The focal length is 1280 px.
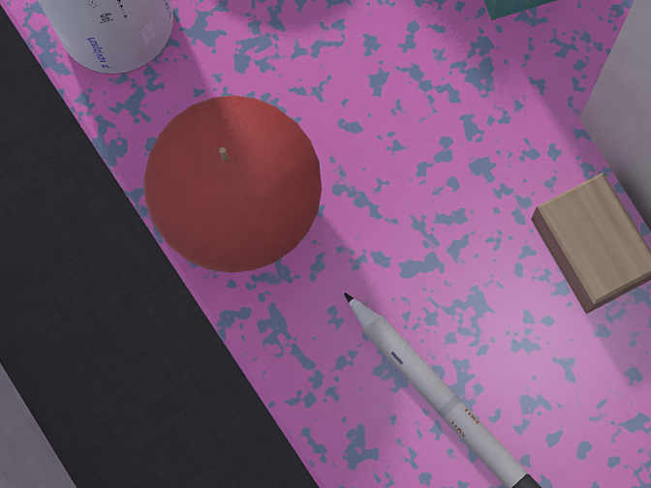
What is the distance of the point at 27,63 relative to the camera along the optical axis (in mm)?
1518

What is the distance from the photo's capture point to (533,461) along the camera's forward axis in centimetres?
53.8

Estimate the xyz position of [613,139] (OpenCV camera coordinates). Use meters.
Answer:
(0.124, -0.045, 0.549)

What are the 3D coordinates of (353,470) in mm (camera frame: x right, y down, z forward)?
(12, 95, 539)

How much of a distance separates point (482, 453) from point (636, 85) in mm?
162

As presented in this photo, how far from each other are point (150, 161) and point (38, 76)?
3.404 feet

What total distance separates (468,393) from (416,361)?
0.028m

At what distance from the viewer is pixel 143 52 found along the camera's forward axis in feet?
1.879

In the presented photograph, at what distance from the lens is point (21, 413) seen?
1353mm

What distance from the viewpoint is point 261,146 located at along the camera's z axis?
0.507 m

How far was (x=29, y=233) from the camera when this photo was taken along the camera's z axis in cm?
146.4

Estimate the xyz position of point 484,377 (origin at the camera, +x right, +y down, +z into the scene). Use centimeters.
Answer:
(6.8, 5.7, 54.8)

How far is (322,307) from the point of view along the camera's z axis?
1.829 feet

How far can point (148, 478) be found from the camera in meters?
1.390

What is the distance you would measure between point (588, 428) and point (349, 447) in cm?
10.2

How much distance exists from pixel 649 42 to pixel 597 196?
0.095m

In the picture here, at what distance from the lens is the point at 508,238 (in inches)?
22.17

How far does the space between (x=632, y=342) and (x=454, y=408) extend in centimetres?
8.4
